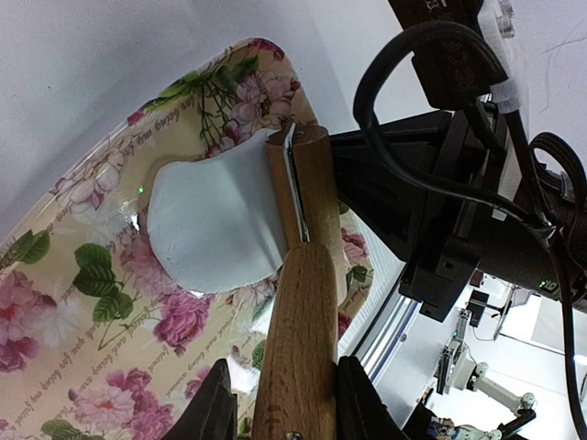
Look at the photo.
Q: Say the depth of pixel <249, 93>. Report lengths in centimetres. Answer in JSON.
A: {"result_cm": 14.3}
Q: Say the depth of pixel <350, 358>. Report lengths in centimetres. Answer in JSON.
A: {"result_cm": 9.1}
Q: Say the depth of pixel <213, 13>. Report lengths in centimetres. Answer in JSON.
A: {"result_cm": 11.9}
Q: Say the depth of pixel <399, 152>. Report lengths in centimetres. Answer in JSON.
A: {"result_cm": 13.0}
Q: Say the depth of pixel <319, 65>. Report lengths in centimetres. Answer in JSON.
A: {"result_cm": 17.3}
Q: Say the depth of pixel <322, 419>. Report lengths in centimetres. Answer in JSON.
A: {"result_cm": 7.0}
